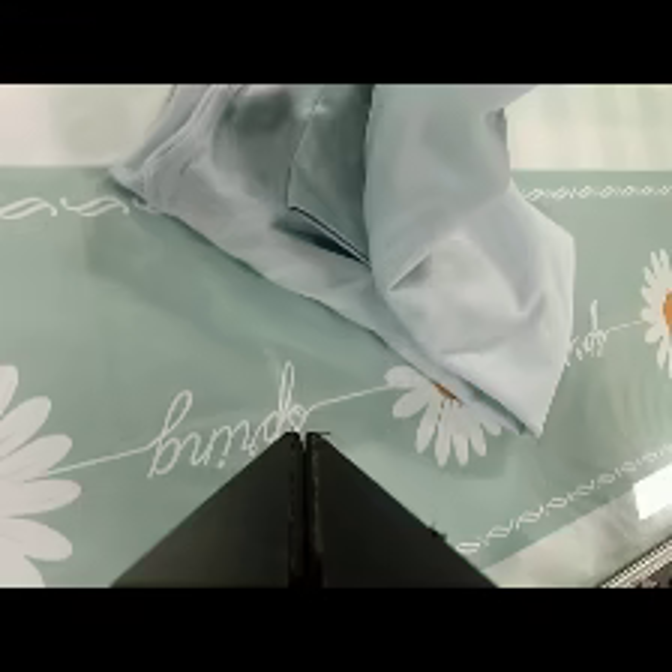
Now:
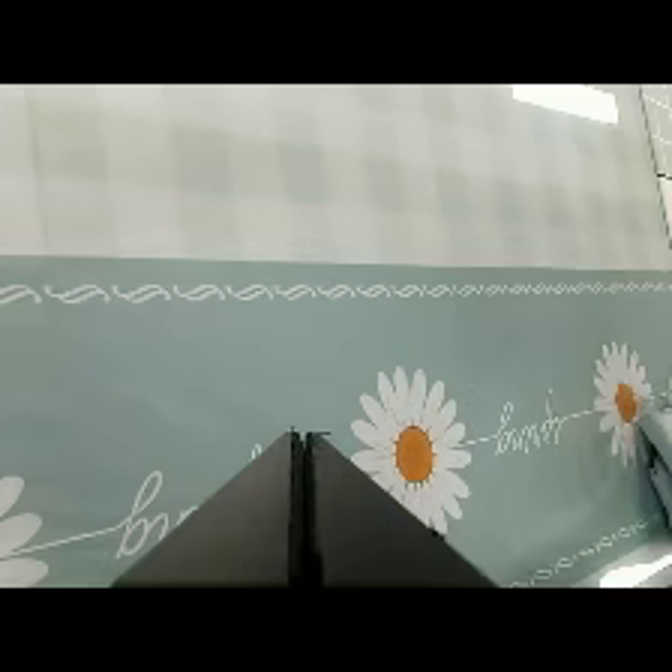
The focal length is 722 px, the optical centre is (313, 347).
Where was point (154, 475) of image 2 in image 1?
[183, 394]
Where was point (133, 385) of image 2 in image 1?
[158, 302]
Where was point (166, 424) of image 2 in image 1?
[194, 342]
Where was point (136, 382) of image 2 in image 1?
[161, 299]
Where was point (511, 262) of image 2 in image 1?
[556, 165]
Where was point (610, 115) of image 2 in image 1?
out of view
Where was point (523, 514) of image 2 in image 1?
[564, 429]
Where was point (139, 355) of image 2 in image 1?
[163, 270]
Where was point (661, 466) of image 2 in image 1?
out of view
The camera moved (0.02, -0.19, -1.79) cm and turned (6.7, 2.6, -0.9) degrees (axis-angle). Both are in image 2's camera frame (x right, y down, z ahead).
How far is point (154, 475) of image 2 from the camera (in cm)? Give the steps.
Match in image 1: (183, 394)
Lens distortion: small
Corrected for the turn = (183, 394) rotated by (-6.7, -2.6, 0.9) degrees = (145, 478)
Disparity in x = 145 - 154 = -9 px, too small to triangulate
Depth: about 35.6 cm
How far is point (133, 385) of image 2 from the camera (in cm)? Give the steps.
Match in image 1: (158, 302)
Lens distortion: small
Corrected for the turn = (158, 302) rotated by (-6.7, -2.6, 0.9) degrees = (124, 384)
Disparity in x = 124 - 133 = -9 px, too small to triangulate
Depth: about 35.8 cm
